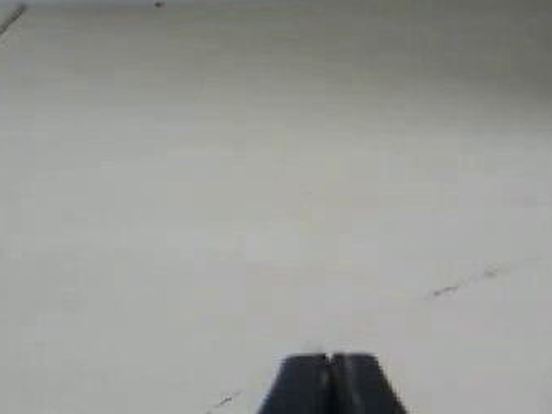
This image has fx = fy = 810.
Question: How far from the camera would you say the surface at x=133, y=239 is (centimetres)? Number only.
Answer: 42.4

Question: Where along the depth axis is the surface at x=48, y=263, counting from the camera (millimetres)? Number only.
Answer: 417

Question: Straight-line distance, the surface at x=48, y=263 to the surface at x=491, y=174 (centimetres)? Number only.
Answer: 23.6

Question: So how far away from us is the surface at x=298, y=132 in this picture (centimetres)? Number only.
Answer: 49.2

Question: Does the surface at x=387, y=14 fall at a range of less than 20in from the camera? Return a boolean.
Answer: false

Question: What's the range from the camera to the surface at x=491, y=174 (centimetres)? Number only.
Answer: 43.7

